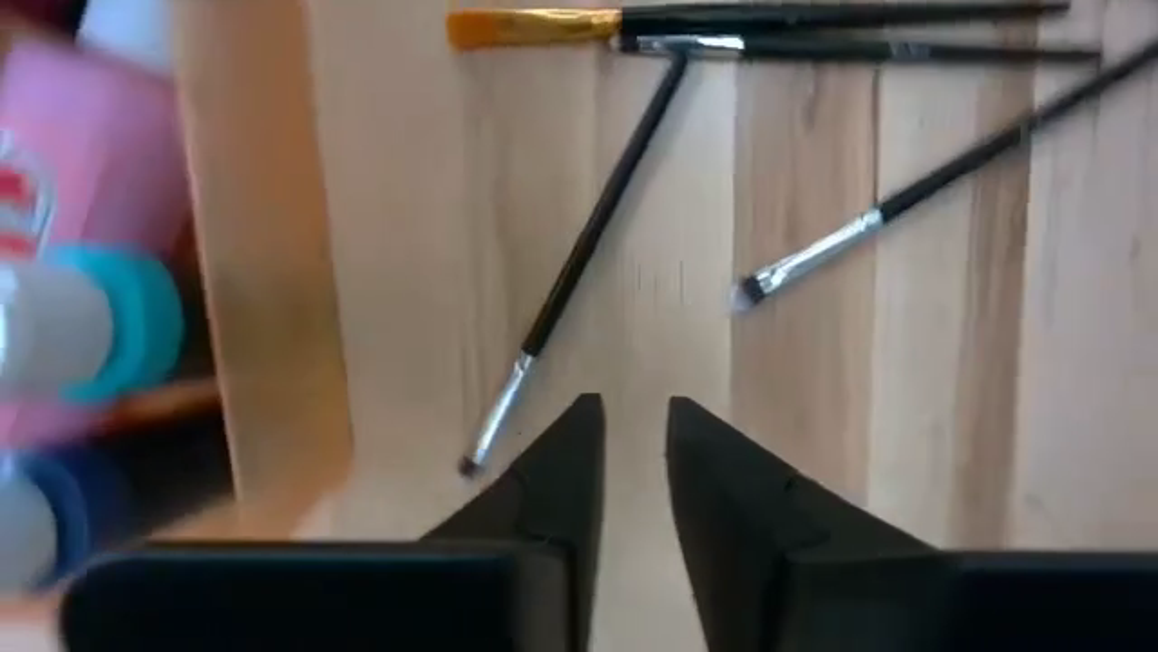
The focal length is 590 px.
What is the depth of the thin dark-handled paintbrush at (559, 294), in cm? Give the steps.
True size ≈ 15.2 cm
Edge pixels: (465, 476), (684, 57)
Apparent size = √((684 - 465)² + (476 - 57)²) = 473 px
Distance = focal length · true size / apparent size = 590 · 15.2 / 473 = 19.0 cm
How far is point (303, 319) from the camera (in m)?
0.17
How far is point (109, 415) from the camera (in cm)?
15.2
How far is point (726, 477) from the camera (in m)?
0.07
